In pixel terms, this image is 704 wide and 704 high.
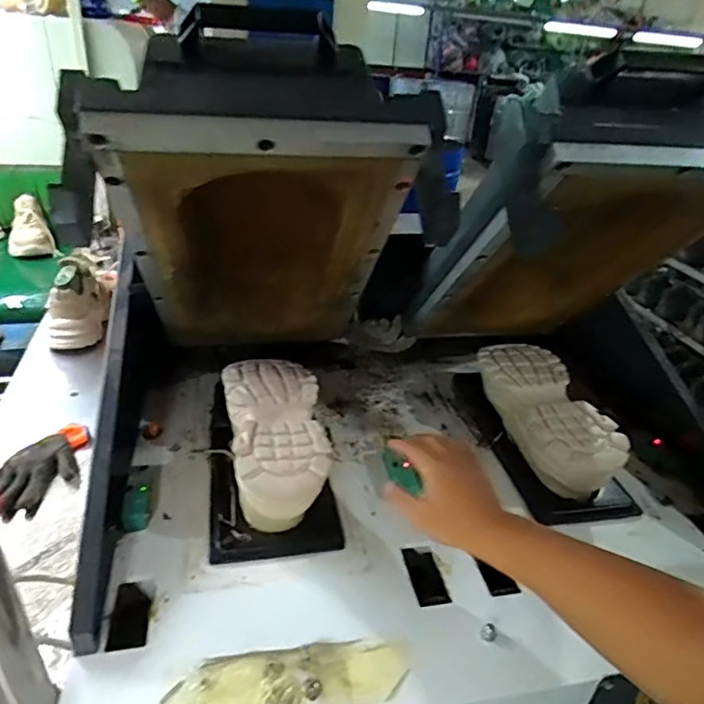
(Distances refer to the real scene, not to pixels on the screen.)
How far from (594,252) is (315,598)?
58.1cm

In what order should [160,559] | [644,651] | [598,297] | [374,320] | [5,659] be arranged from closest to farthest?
[644,651] < [5,659] < [160,559] < [598,297] < [374,320]

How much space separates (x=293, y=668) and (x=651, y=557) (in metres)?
0.447

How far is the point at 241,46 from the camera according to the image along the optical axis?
1.734 feet

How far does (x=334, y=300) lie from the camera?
0.792 meters

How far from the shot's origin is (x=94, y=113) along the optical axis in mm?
416

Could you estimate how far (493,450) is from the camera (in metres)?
0.811

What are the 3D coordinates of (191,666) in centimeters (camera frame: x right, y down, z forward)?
(-14.8, 28.9, 50.3)

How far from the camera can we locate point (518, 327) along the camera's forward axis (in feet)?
3.476

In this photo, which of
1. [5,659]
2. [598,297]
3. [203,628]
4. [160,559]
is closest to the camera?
[5,659]

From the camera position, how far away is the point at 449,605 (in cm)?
57.7

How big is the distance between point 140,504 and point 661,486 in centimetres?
69.6

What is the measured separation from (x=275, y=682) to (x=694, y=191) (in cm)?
63.4

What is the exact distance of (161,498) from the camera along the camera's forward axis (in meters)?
0.680

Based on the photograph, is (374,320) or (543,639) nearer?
(543,639)

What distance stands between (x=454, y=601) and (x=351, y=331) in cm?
55.2

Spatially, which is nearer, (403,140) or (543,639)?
(403,140)

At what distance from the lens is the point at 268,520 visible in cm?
63.1

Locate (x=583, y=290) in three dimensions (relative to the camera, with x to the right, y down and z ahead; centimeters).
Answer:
(36.6, -9.7, 86.3)

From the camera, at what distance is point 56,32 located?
70.36 inches

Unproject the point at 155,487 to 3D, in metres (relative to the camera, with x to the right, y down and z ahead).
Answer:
(-0.251, 0.173, 0.698)

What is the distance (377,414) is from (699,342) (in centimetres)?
179.9
